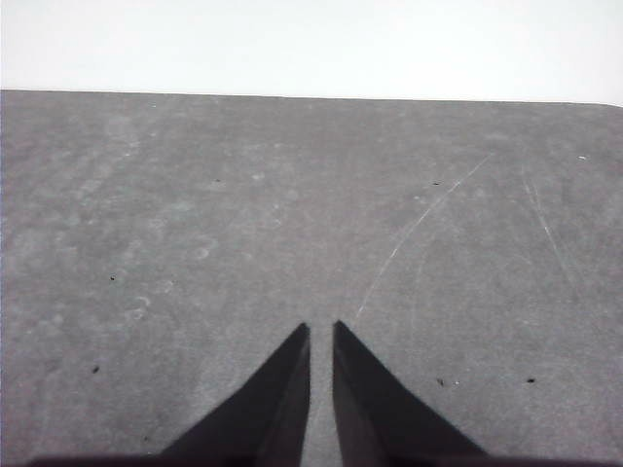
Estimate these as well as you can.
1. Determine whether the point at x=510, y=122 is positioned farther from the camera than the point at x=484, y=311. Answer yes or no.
Yes.
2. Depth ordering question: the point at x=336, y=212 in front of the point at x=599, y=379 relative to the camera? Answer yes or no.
No.
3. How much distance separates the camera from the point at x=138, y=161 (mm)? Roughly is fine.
478
